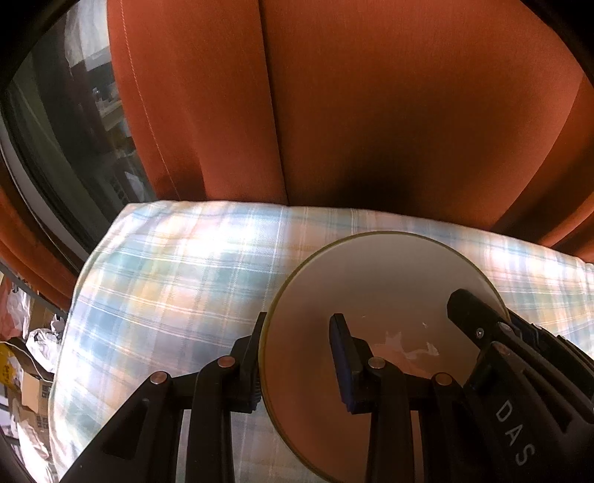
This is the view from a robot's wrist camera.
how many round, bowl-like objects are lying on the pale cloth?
There is one.
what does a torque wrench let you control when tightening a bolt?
how much torque is applied
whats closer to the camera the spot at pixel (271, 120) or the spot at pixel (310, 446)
Of the spot at pixel (271, 120) and the spot at pixel (310, 446), nearest the camera position is the spot at pixel (310, 446).
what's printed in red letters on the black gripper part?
The lettering on it is white or light grey, not red, and it reads DAS.
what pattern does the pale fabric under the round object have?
plaid checks
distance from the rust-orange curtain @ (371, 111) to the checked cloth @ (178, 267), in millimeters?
From the rust-orange curtain @ (371, 111) to the checked cloth @ (178, 267) it is 225 mm.
